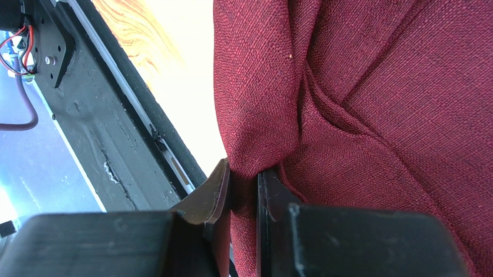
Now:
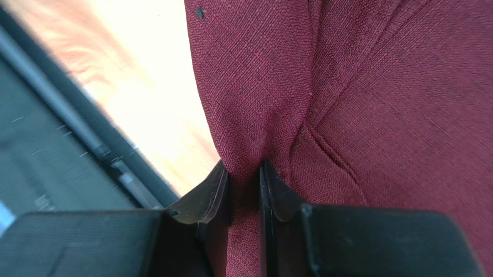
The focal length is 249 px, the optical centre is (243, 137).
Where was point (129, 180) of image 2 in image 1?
[169, 156]
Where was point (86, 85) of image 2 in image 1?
[138, 68]
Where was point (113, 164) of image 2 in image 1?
[157, 141]
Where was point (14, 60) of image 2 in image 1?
[96, 50]
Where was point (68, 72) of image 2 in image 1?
[128, 57]
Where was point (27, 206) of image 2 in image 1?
[94, 170]
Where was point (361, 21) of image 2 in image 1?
out of view
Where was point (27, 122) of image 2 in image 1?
[100, 100]
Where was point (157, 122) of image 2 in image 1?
[189, 101]
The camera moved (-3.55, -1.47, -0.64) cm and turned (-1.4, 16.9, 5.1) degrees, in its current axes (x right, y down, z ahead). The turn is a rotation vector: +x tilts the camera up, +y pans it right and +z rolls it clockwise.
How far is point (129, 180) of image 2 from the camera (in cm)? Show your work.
In image 1: (169, 156)
Lens distortion: small
With the camera's turn undone = (169, 156) rotated by (1.4, -16.9, -5.1) degrees = (81, 163)
Parallax in x = 81 − 129 = -48 px
Pixels from centre = 81 − 243 = -162 px
Depth = (focal length × move right − pixels from centre × move ahead) / parallax = (249 × (-3.55) − (-162) × (-0.64)) / (-48) = (-883.95 − 103.68) / (-48) = -987.63 / (-48) = 20.6 cm
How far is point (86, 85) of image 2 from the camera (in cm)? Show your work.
In image 1: (138, 68)
Lens distortion: small
With the camera's turn undone = (138, 68) rotated by (1.4, -16.9, -5.1) degrees = (27, 62)
Parallax in x = 27 − 86 = -59 px
Pixels from centre = 27 − 243 = -216 px
Depth = (focal length × move right − pixels from centre × move ahead) / parallax = (249 × (-3.55) − (-216) × (-0.64)) / (-59) = (-883.95 − 138.24) / (-59) = -1022.19 / (-59) = 17.3 cm
